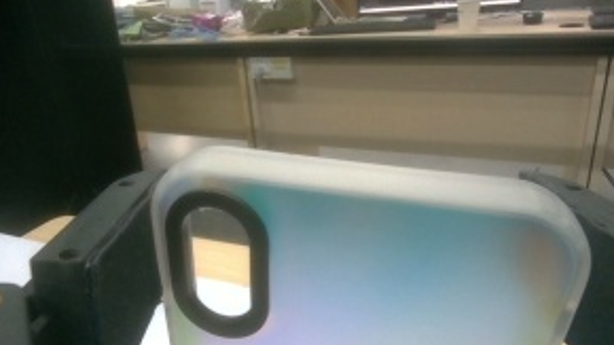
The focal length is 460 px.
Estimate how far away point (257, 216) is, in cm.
7.6
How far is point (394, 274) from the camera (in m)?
0.076
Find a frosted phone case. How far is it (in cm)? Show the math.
Pixel: (422, 265)
Endpoints: (164, 282), (585, 282)
Apparent size = 585 - 164 = 421 px
Actual size ~ 7.1 cm
Distance = focal length * actual size / apparent size = 460 * 7.1 / 421 = 7.8 cm
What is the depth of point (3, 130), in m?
1.365
